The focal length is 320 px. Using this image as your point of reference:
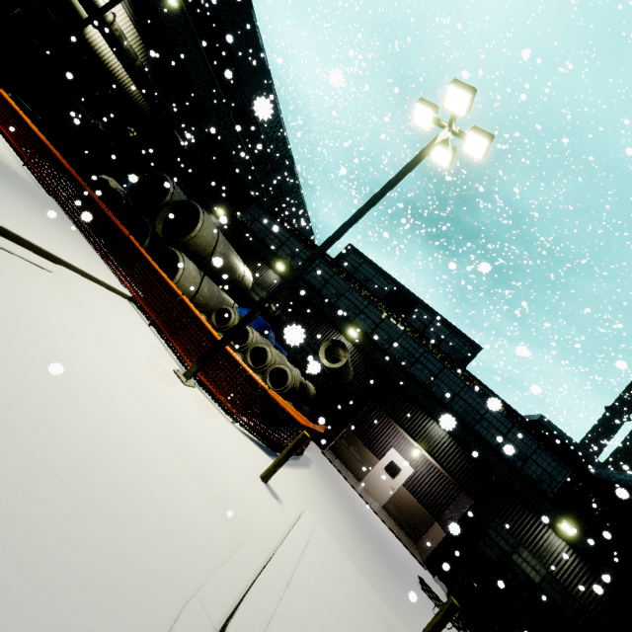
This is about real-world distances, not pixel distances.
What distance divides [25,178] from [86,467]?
12.0 m

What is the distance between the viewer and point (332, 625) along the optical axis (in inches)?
169

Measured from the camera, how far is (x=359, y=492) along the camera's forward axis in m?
14.4

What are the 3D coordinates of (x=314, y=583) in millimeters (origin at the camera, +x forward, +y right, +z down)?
(4781, -22, 4042)

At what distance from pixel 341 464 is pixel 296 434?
8.39 m

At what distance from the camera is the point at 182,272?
11328 mm

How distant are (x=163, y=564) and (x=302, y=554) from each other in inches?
107

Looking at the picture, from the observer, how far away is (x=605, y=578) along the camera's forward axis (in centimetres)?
885

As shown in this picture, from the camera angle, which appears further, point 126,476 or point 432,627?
point 432,627

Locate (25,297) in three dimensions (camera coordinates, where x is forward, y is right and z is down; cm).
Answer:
(510, -470, -29)

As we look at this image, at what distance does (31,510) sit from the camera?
263 cm

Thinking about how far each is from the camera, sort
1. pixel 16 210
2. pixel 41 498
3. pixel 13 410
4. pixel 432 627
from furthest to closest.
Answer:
pixel 16 210 → pixel 432 627 → pixel 13 410 → pixel 41 498

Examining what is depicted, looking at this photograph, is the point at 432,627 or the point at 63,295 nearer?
the point at 432,627

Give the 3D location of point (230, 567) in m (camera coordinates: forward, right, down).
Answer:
(3.89, -1.05, 3.09)

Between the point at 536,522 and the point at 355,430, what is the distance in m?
8.51

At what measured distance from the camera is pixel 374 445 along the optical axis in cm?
1694

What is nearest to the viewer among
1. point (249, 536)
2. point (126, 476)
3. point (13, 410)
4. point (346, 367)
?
point (13, 410)

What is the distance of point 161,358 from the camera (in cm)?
755

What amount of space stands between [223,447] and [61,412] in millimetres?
3263

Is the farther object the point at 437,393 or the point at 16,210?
the point at 437,393

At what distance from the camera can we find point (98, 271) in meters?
8.46

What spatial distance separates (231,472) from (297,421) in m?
3.35

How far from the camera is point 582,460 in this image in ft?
102
